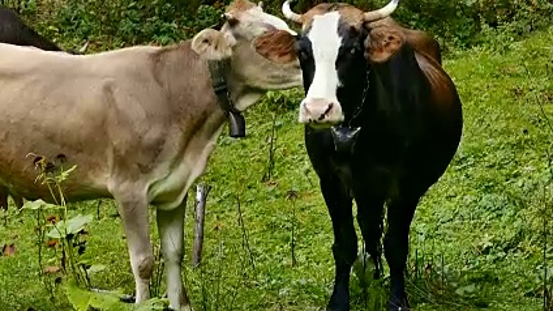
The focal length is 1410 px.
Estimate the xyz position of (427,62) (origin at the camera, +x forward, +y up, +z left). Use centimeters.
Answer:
(922, 61, -98)

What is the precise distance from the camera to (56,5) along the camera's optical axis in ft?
62.9

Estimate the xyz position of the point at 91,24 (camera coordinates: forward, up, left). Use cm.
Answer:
(1825, 170, 239)

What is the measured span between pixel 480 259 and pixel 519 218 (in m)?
0.54

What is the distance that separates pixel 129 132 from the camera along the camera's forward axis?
832 centimetres

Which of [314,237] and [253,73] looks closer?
[253,73]

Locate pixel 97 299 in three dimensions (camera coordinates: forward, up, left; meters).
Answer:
(5.36, -0.55, 0.68)

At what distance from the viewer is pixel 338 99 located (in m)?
7.59

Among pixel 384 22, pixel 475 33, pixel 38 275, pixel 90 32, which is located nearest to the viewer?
pixel 384 22

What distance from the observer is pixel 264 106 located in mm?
14470

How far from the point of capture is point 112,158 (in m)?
8.34

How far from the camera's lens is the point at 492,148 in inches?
463

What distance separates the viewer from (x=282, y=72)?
27.8 ft

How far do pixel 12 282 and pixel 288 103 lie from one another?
15.8 ft

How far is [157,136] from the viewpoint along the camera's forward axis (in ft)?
27.3

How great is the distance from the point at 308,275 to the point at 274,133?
3979 millimetres

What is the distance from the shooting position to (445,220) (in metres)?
10.7

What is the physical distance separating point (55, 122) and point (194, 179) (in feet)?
2.99

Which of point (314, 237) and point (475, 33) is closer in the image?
point (314, 237)

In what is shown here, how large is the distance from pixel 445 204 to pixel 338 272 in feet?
9.17

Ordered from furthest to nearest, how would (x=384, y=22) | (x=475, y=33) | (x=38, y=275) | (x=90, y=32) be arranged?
(x=90, y=32)
(x=475, y=33)
(x=38, y=275)
(x=384, y=22)

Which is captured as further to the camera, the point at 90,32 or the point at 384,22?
the point at 90,32

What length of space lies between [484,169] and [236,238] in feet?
6.78
